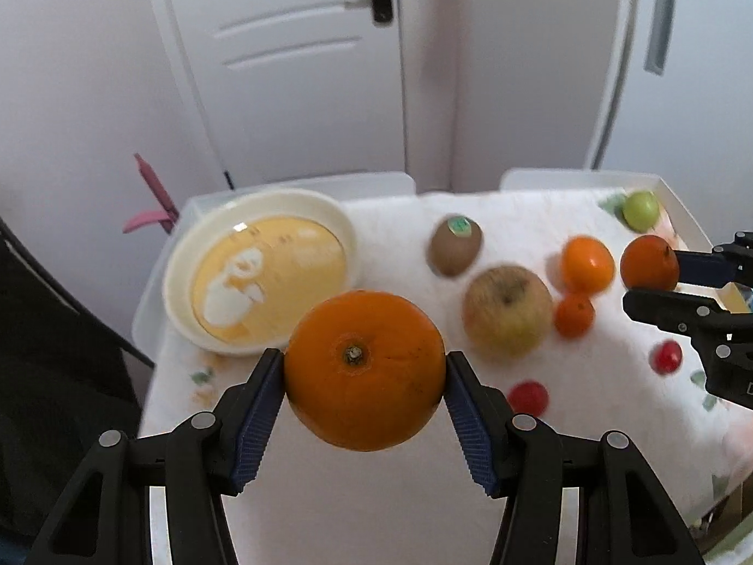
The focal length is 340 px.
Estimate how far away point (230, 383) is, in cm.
25.1
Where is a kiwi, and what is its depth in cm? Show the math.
Position in the image: (456, 241)
Edge pixels: (432, 236), (476, 257)
Span in pixels = √((476 - 432)² + (257 - 236)²) = 49 px
True span ≈ 4.3 cm
Depth = focal length · true span / span in pixels = 340 · 4.3 / 49 = 29.8 cm
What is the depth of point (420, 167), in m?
1.314
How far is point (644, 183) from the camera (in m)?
0.337
